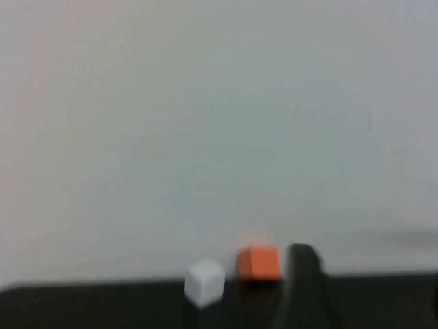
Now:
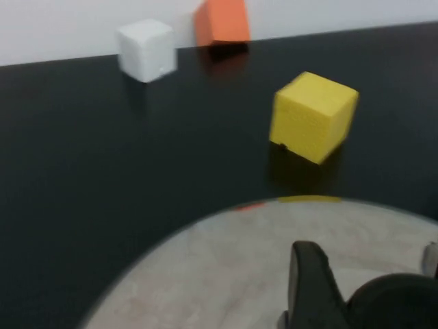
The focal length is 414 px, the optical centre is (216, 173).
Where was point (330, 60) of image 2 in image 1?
[339, 302]
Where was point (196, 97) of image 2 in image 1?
[236, 326]
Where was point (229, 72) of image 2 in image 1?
[262, 305]
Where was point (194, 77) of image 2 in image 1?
[236, 307]
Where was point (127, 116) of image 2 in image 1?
out of view
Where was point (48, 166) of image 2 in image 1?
out of view
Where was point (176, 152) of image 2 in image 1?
out of view
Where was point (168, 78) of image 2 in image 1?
[216, 306]
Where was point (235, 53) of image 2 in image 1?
[266, 287]
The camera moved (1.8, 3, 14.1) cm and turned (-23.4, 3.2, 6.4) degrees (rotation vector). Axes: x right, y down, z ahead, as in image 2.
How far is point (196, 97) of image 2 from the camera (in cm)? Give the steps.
Same point in image 1: (236, 326)
Lens distortion: small
With the camera's turn undone = (236, 326) rotated by (23.4, -3.2, -6.4) degrees = (219, 149)
Parallax in y = 149 - 97 = 52 px
Pixels from centre = 149 - 173 = -24 px
Depth = (focal length * move down - pixels from centre * move ahead) / parallax = (414 * 3 - (-24) * 14.1) / 52 = (1242 - (-338.4)) / 52 = 1580.4 / 52 = 30.4 cm
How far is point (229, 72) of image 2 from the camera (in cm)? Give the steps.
Same point in image 1: (262, 305)
Lens distortion: small
With the camera's turn undone = (262, 305) rotated by (23.4, -3.2, -6.4) degrees = (242, 127)
Parallax in y = 127 - 72 = 55 px
Pixels from centre = 127 - 173 = -46 px
Depth = (focal length * move down - pixels from centre * move ahead) / parallax = (414 * 3 - (-46) * 14.1) / 55 = (1242 - (-648.6)) / 55 = 1890.6 / 55 = 34.4 cm
